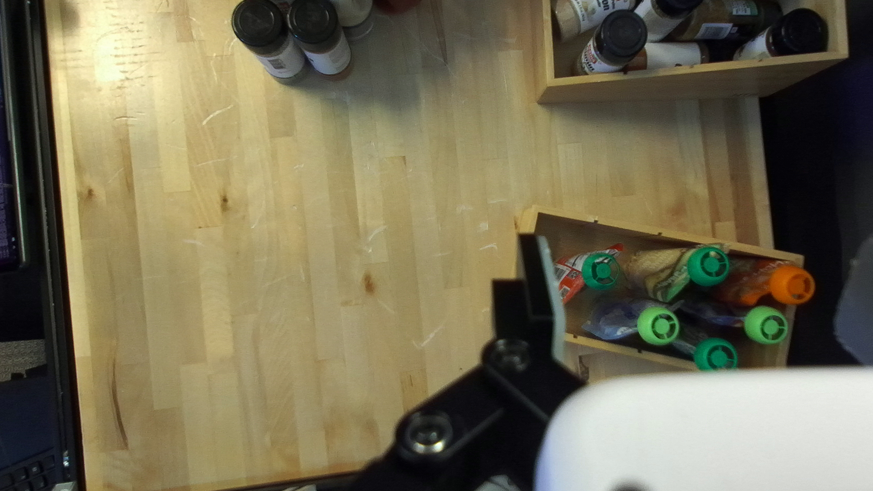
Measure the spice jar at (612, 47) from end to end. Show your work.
True size ≈ 6.7 cm
Edge pixels: (593, 73), (637, 15)
Size in the image = √((637 − 593)² + (73 − 15)²) = 73 px
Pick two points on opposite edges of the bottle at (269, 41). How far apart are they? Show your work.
True size ≈ 3.7 cm
Edge pixels: (251, 51), (289, 31)
Size in the image = √((289 − 251)² + (51 − 31)²) = 43 px
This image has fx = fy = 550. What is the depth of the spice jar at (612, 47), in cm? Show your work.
Distance from the camera = focal length × true size / size in the image = 550 × 6.7 / 73 = 50.5 cm
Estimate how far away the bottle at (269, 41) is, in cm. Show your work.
Distance from the camera = focal length × true size / size in the image = 550 × 3.7 / 43 = 47.3 cm
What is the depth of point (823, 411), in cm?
8.2
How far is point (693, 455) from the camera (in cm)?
7.6
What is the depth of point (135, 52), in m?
0.57
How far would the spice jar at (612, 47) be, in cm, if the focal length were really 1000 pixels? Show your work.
Distance from the camera = focal length × true size / size in the image = 1000 × 6.7 / 73 = 91.8 cm
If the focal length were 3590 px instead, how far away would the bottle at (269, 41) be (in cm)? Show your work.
Distance from the camera = focal length × true size / size in the image = 3590 × 3.7 / 43 = 308.9 cm
